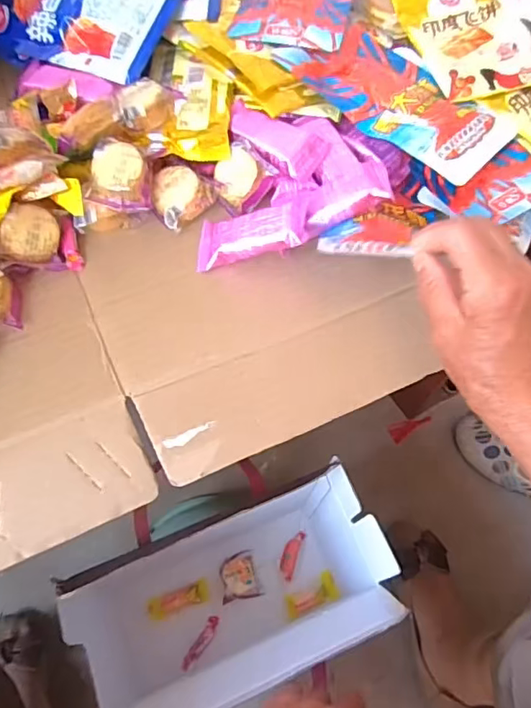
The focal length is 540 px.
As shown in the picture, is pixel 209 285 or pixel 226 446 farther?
pixel 209 285

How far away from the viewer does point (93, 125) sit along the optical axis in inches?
15.46

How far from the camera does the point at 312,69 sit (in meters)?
0.461

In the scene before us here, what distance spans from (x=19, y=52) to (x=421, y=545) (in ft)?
2.448

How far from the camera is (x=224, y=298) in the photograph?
0.409m

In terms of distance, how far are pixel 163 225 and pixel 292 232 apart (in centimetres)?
11.0

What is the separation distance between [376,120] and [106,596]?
24.14 inches

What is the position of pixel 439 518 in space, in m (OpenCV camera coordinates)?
(0.261, 0.247, 0.804)

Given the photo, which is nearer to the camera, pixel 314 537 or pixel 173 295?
pixel 173 295

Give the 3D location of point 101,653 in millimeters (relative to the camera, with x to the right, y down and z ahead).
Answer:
(-197, 360, 642)

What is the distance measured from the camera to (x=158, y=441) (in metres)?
0.359

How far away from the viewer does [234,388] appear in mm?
379

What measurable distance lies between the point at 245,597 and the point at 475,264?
1.664 ft

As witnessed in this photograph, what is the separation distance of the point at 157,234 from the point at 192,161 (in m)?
0.064

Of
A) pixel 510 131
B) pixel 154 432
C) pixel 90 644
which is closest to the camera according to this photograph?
pixel 154 432

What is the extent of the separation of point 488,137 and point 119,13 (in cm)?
32.4

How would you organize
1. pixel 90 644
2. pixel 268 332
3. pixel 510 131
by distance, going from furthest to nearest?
pixel 90 644 → pixel 510 131 → pixel 268 332

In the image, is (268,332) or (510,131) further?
(510,131)

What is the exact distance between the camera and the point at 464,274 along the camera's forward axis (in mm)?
313

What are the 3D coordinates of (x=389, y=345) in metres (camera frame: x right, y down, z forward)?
(0.092, -0.006, 0.396)

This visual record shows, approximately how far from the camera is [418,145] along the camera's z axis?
42.8 cm

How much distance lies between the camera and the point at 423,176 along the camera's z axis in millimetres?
442

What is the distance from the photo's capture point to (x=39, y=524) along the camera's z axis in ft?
1.155
